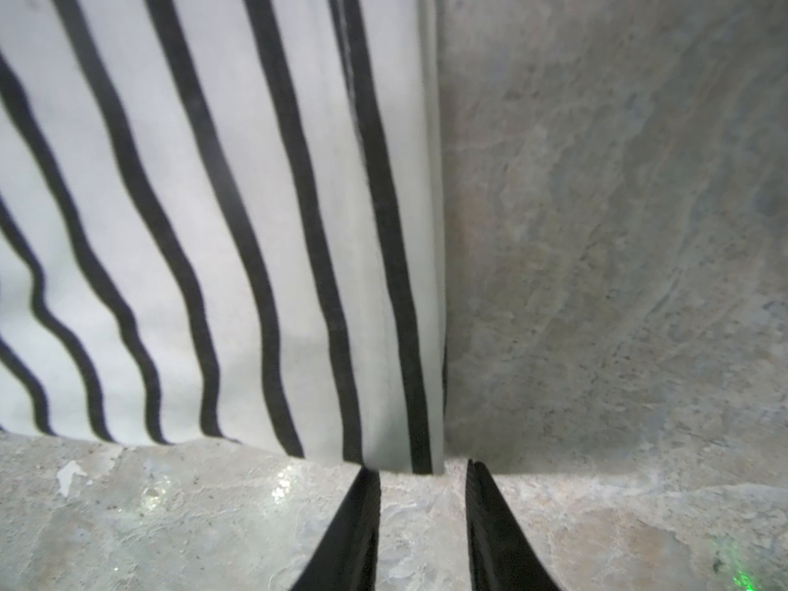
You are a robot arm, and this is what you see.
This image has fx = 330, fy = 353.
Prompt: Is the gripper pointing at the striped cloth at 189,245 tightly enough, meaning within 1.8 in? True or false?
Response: False.

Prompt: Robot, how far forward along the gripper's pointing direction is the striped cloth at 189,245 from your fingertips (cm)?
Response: About 0.7 cm.

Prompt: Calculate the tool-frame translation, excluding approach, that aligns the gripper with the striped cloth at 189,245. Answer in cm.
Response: 5.0 cm left, 6.4 cm up.

